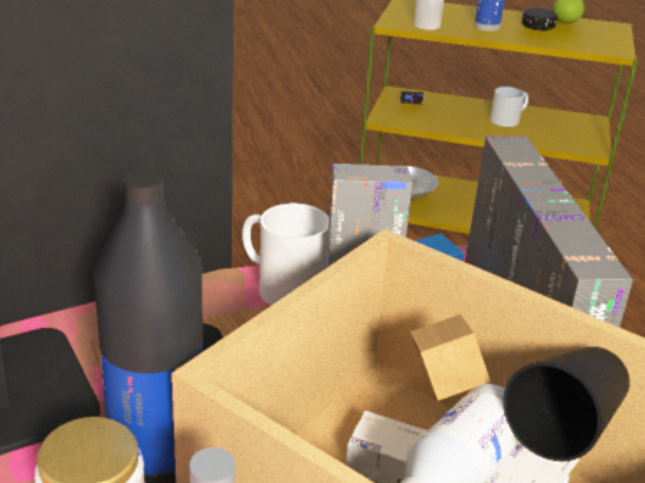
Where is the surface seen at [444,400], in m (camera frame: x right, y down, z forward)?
(0.126, 0.165, 0.928)

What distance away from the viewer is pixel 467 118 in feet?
7.866

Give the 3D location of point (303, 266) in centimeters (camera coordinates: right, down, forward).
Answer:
(-2.3, 2.9, 102.6)

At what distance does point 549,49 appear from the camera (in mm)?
2119

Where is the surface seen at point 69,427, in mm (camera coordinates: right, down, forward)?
(-210, 155, 728)

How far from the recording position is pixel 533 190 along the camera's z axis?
937mm

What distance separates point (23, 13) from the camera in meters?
0.719

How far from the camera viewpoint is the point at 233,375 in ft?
2.444

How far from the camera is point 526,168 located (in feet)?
3.213

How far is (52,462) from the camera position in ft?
2.279

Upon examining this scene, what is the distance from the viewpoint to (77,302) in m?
0.889

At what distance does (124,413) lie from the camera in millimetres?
741

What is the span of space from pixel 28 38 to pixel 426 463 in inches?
18.70

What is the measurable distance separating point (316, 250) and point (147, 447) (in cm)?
34.6

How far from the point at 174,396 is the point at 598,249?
1.371 ft
